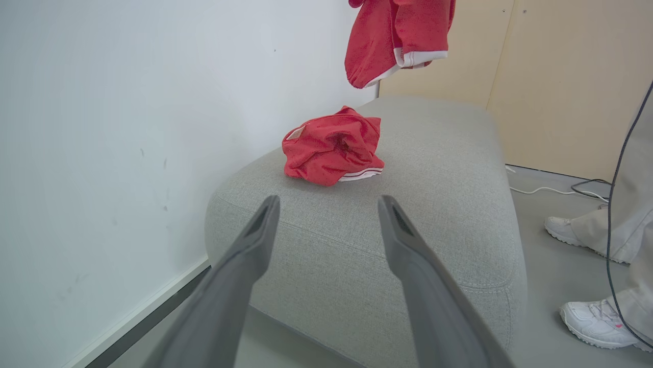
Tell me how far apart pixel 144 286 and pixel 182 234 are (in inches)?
5.16

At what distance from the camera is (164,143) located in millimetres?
489

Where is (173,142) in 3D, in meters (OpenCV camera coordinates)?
(-0.323, -0.106, 0.507)

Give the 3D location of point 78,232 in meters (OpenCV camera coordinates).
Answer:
(-0.420, 0.066, 0.391)

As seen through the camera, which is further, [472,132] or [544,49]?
[544,49]

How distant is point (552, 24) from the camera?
3.464 feet

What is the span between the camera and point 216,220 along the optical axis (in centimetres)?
44.8

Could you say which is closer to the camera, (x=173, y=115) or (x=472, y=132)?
(x=173, y=115)

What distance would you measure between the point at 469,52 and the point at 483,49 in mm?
67

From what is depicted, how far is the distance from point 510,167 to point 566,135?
11.58 inches

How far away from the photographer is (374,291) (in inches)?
13.42

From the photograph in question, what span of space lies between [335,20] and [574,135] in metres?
1.311

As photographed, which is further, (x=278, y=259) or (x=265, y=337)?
(x=265, y=337)

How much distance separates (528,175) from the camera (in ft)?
4.402

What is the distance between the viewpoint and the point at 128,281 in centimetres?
48.2

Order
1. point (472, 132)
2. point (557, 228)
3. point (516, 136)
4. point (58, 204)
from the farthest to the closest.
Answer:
point (516, 136), point (557, 228), point (472, 132), point (58, 204)

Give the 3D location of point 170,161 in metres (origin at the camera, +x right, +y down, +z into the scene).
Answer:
(-0.332, -0.067, 0.509)

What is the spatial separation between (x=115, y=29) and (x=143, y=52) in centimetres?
5.0

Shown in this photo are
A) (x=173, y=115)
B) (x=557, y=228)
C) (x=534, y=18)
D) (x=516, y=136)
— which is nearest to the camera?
(x=173, y=115)

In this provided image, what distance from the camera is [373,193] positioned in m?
0.420

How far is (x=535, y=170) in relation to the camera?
1366 mm

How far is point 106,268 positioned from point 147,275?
3.39 inches

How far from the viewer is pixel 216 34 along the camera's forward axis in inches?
20.80
